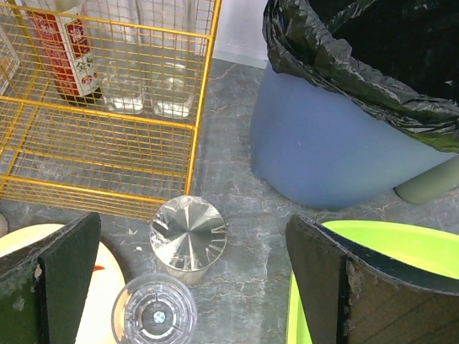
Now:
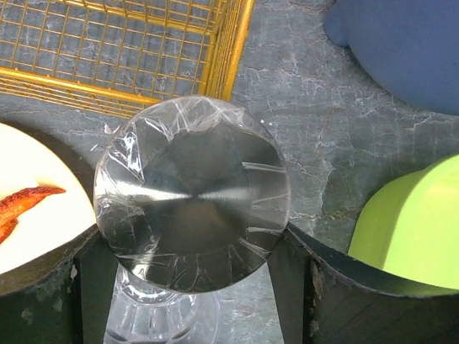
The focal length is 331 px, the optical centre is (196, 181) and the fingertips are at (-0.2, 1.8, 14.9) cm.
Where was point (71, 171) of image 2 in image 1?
[110, 253]
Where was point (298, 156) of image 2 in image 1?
[247, 242]
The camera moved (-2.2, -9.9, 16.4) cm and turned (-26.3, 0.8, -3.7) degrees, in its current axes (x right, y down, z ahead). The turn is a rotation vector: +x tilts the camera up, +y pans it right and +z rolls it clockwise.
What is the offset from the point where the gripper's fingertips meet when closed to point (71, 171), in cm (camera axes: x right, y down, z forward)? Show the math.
Same point in image 1: (110, 253)
Lens distortion: small
Corrected for the turn = (110, 253) rotated by (26.3, -0.8, 3.7) degrees = (104, 92)
Parallax in y = 92 - 171 = -79 px
Pixels from centre = 92 - 181 = -89 px
Depth = (focal length × move down - pixels from centre × move ahead) / parallax = (331 × (-9.9) - (-89) × 16.4) / (-79) = (-3276.9 - (-1459.6)) / (-79) = -1817.3 / (-79) = 23.0 cm
Right of the camera = (x - centre x) × depth / focal length = (71 - 196) × 23.0 / 331 = -8.7 cm
Down from the camera = (y - centre y) × depth / focal length = (171 - 181) × 23.0 / 331 = -0.7 cm
From the fingertips = (right, down, depth) - fingertips = (-8.7, -0.7, 23.0) - (-0.2, 1.8, 14.9) = (-8.5, -2.5, 8.1) cm
Is that point where the fingertips would close? no
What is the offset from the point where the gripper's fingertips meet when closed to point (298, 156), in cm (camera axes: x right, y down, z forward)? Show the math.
Same point in image 1: (247, 242)
Lens distortion: small
Corrected for the turn = (247, 242) rotated by (26.3, -0.8, 3.7) degrees = (244, 90)
Parallax in y = 90 - 156 = -66 px
Pixels from centre = 90 - 181 = -91 px
Depth = (focal length × move down - pixels from centre × move ahead) / parallax = (331 × (-9.9) - (-91) × 16.4) / (-66) = (-3276.9 - (-1492.4)) / (-66) = -1784.5 / (-66) = 27.0 cm
Right of the camera = (x - centre x) × depth / focal length = (298 - 196) × 27.0 / 331 = 8.3 cm
Down from the camera = (y - centre y) × depth / focal length = (156 - 181) × 27.0 / 331 = -2.0 cm
From the fingertips = (right, down, depth) - fingertips = (8.3, -2.0, 27.0) - (-0.2, 1.8, 14.9) = (8.5, -3.8, 12.1) cm
Is that point where the fingertips would close? no
